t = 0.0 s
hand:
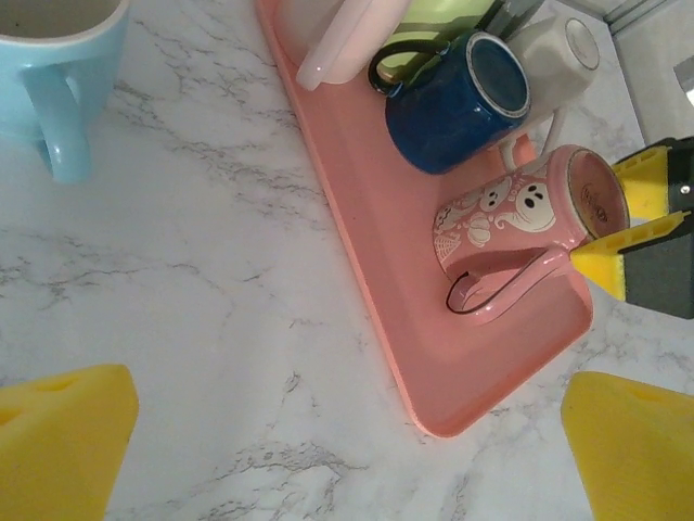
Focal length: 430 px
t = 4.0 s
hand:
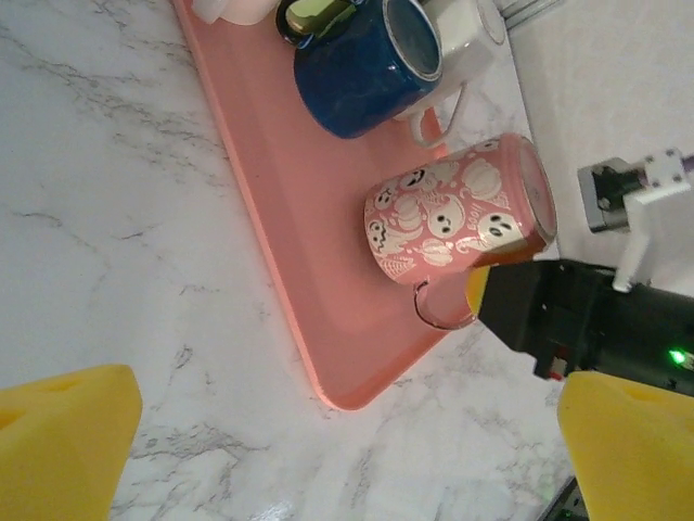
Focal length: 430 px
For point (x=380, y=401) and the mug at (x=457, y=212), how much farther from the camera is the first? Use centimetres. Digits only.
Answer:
5.3
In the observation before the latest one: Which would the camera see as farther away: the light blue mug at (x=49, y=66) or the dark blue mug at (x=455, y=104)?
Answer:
dark blue mug
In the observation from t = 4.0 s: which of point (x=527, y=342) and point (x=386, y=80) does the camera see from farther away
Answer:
point (x=386, y=80)
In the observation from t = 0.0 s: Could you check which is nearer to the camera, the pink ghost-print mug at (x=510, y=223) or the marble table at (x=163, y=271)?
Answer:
marble table
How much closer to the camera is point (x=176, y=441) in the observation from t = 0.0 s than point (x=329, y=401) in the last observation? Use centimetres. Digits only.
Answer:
5.5
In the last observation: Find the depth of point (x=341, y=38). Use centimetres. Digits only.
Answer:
30.0
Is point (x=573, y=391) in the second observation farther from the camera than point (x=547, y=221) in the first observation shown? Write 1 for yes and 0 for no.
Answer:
0
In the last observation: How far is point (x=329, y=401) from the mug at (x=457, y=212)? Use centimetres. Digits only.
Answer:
15.1
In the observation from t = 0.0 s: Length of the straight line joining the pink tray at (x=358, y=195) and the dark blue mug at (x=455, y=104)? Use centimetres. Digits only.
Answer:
9.7
